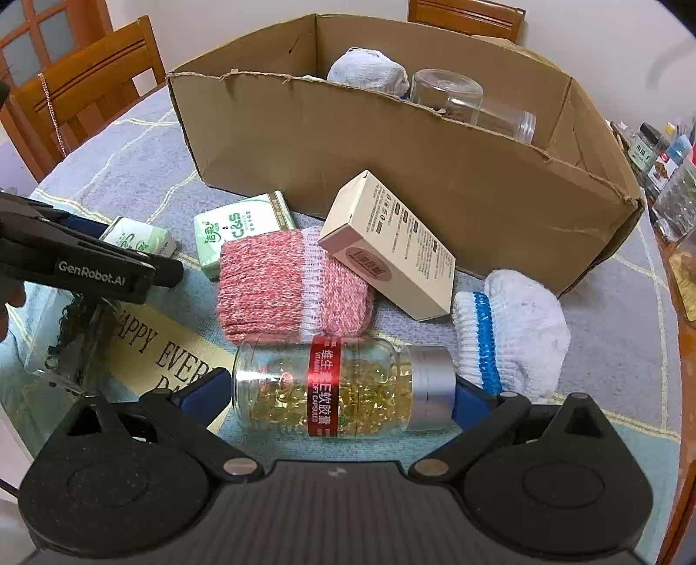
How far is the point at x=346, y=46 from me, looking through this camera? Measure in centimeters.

I'd say 27.6 cm.

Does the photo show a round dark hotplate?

No.

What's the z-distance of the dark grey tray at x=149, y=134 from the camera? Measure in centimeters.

There isn't a dark grey tray in this view.

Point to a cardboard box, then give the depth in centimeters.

x=391, y=165, 15.1 cm

